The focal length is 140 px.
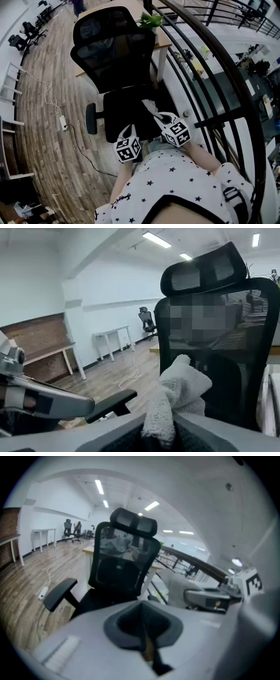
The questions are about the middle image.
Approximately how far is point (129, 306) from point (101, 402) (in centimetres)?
405.6

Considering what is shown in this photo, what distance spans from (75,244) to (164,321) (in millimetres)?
2670

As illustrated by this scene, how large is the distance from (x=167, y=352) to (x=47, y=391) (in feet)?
1.737

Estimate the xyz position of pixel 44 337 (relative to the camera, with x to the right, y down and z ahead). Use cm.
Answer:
(-206.0, -6.5, 275.1)

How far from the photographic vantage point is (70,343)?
2.578 metres

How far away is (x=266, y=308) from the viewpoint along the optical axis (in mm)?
283

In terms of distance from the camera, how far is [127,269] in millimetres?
4258

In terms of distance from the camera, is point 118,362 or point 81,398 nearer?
point 81,398

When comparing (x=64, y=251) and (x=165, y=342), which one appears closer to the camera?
(x=165, y=342)

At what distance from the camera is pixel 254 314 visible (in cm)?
31.4

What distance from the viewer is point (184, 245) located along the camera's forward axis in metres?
4.336

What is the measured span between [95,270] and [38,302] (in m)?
1.660

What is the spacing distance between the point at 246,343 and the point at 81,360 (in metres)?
3.379

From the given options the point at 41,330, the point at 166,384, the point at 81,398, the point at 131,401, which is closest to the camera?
the point at 166,384

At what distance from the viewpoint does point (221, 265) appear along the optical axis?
1.240 feet

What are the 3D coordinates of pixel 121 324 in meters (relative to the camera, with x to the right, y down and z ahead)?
(-0.569, -0.467, 4.174)

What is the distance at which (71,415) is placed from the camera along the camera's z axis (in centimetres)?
14.3

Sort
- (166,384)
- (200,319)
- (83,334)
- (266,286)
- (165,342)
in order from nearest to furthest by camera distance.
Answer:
(166,384) → (266,286) → (200,319) → (165,342) → (83,334)

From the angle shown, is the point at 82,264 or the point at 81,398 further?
the point at 82,264

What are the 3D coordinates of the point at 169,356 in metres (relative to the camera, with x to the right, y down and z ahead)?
(0.131, 0.073, 0.596)

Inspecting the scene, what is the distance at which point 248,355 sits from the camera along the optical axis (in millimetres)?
333

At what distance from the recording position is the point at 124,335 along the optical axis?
167.64 inches

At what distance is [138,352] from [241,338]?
10.664 feet
